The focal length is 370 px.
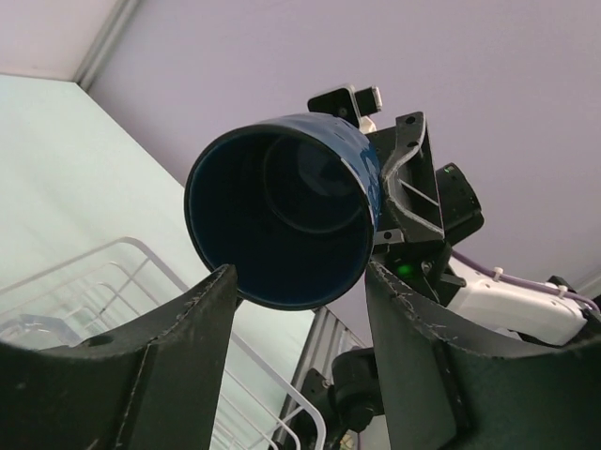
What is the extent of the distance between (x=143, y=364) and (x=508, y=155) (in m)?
0.768

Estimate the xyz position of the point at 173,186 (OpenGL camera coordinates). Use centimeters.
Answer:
(-26.7, 8.6, -75.0)

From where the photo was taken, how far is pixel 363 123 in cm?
33.5

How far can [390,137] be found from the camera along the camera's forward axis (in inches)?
11.34

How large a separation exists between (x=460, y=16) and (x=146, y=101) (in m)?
0.647

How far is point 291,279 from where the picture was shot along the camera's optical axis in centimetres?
19.2

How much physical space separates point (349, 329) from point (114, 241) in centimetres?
60.3

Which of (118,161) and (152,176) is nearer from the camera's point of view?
(118,161)

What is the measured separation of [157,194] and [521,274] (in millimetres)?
745

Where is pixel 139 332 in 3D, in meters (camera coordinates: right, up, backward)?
(-0.036, -0.023, -0.080)

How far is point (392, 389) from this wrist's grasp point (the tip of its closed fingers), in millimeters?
61

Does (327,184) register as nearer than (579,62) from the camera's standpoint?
Yes

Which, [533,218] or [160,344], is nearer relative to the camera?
[160,344]

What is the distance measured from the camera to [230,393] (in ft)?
1.610

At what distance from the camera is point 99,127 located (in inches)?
27.88

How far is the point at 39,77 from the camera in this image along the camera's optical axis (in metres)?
0.705

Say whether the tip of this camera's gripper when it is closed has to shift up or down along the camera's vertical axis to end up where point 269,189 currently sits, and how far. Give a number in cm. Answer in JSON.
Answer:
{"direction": "up", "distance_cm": 4.1}

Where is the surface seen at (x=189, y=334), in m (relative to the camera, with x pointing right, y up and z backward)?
(-0.028, -0.026, -0.088)

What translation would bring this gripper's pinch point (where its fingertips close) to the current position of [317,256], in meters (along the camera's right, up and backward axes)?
(0.010, 0.002, -0.056)

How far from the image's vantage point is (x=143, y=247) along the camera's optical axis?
0.406 metres

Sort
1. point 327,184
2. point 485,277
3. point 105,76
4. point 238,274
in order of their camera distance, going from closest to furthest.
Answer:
point 238,274
point 327,184
point 485,277
point 105,76

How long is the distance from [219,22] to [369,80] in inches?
12.55

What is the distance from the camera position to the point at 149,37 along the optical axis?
75.4 cm

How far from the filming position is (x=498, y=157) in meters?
0.694

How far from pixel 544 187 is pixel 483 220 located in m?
0.452

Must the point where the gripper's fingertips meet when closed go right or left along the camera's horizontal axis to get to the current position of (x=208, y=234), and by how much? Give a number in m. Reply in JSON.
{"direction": "left", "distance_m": 0.046}

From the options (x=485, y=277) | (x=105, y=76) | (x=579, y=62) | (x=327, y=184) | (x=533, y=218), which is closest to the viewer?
(x=327, y=184)
